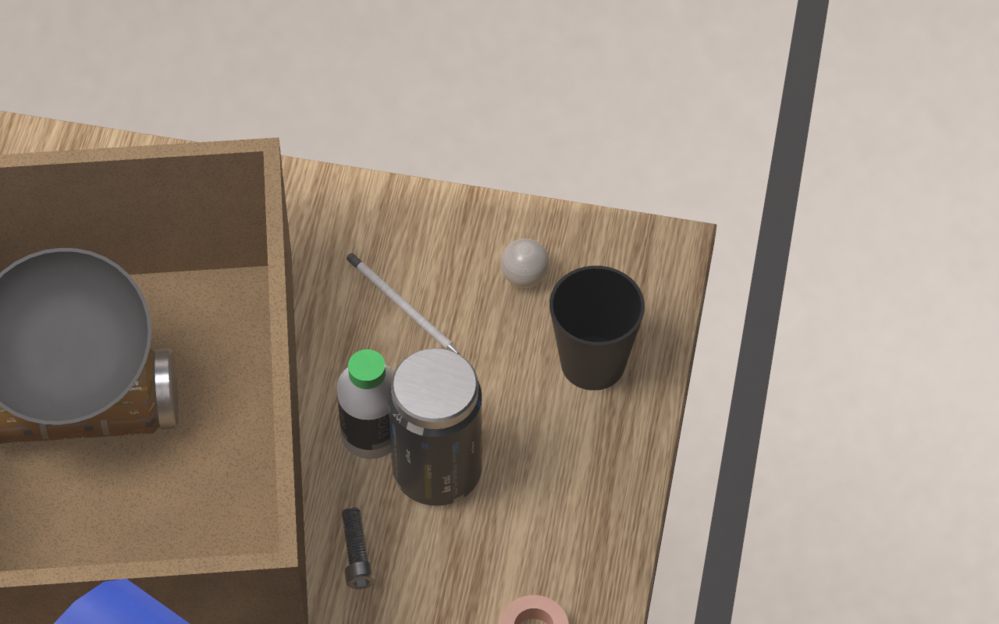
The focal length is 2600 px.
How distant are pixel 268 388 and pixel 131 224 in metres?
0.181

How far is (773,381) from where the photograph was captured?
3.248m

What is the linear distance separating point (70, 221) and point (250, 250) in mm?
159

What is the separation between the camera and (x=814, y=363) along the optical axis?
3263 millimetres

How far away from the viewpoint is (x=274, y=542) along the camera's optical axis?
2.127m

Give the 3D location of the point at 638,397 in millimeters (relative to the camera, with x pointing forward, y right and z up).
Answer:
(2209, 118, -73)

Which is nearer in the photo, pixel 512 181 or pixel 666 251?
pixel 666 251

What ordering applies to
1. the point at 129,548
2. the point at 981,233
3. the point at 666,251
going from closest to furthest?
the point at 129,548, the point at 666,251, the point at 981,233

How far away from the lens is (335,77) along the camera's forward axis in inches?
138.12

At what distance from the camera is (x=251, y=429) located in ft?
7.170

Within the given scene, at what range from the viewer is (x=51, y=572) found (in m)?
1.923

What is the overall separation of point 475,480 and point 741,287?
1.237m

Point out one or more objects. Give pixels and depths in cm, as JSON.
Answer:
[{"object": "ball", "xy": [524, 263], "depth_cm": 223.6}, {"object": "cup", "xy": [595, 324], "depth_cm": 222.6}]

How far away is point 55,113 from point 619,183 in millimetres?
760

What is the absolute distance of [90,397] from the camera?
6.926ft

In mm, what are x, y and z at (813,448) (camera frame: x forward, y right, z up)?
(3195, 387, -168)

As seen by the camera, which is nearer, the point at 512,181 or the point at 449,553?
the point at 449,553

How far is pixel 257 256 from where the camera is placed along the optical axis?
2263 millimetres
